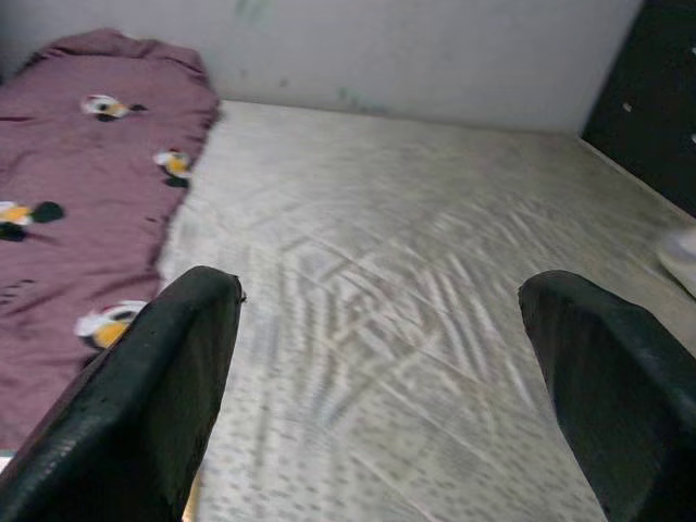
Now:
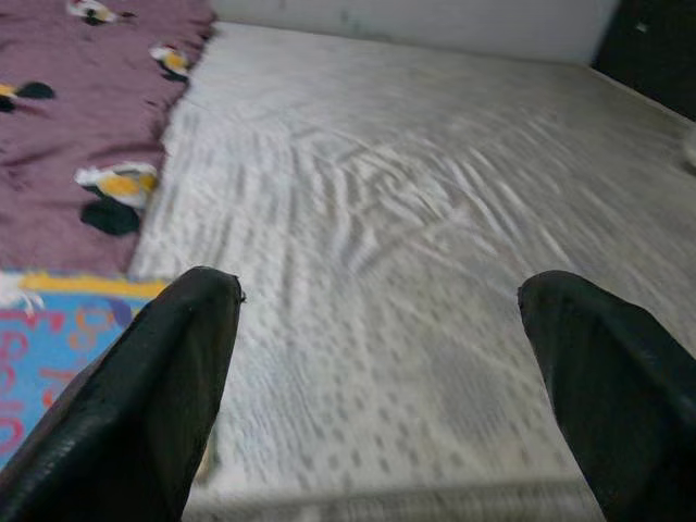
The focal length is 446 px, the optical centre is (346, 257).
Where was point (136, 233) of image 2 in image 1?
hidden
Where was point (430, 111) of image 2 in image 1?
[416, 207]
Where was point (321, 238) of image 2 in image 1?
[297, 381]
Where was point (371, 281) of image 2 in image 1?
[339, 432]
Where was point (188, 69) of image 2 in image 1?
[189, 168]
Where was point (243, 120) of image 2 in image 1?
[236, 230]
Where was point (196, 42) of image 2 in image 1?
[198, 136]
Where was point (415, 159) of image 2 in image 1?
[396, 273]
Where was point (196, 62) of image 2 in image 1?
[197, 156]
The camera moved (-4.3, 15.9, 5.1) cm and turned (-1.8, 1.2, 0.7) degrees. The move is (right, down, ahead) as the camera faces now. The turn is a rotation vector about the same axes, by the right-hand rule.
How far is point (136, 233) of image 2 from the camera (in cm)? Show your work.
Match in image 1: hidden, so can't triangulate
Depth by eye ≈ 46.6 cm
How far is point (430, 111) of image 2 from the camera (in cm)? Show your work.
Match in image 1: (416, 207)
Lens distortion: small
With the camera's turn undone = (416, 207) rotated by (1.8, -1.2, -0.7) degrees = (406, 192)
Disparity in y = 192 − 111 = 81 px
Pixels from centre = 192 − 257 = -65 px
Depth = (focal length × move down − pixels from centre × move ahead) / disparity = (446 × 15.9 − (-65) × 5.1) / 81 = (7091.4 − (-331.5)) / 81 = 7422.9 / 81 = 91.6 cm
